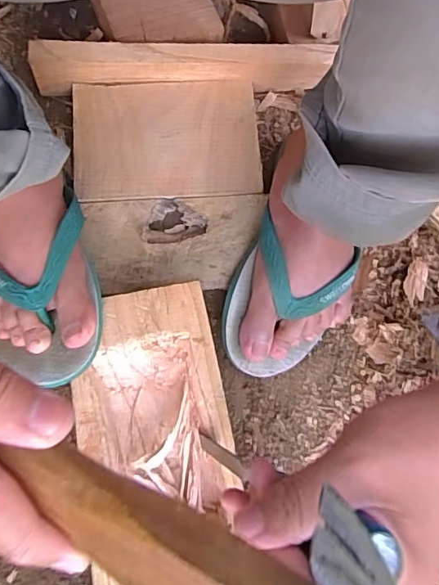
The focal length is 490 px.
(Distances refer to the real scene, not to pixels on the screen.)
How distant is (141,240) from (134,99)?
0.15 meters

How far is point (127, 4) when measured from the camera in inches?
18.77

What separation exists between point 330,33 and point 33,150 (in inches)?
14.43

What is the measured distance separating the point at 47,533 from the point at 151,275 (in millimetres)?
304

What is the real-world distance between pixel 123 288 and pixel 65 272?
8.3 centimetres

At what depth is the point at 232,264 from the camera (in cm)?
47.3

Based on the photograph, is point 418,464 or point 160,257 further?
point 160,257

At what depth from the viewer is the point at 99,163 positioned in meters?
0.47

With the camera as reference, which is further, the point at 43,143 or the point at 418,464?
the point at 43,143

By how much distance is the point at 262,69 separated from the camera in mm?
485

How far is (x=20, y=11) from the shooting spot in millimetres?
496

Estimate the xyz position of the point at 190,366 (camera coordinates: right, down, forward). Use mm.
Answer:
(-26, 58, 426)

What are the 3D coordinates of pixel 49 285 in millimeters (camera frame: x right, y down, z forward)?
(-133, -7, 379)

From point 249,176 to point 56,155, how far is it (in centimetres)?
21.9

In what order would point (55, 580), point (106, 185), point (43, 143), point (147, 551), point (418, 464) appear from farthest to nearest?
point (106, 185), point (55, 580), point (43, 143), point (418, 464), point (147, 551)

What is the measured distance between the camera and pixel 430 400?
0.25m

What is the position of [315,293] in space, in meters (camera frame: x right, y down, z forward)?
(0.082, -0.003, 0.437)

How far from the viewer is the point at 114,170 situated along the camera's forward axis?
1.536 feet

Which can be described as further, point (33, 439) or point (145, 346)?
point (145, 346)

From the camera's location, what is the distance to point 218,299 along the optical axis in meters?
0.49

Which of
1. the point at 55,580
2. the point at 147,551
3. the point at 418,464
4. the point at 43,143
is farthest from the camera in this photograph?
the point at 55,580

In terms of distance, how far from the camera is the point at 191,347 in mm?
423
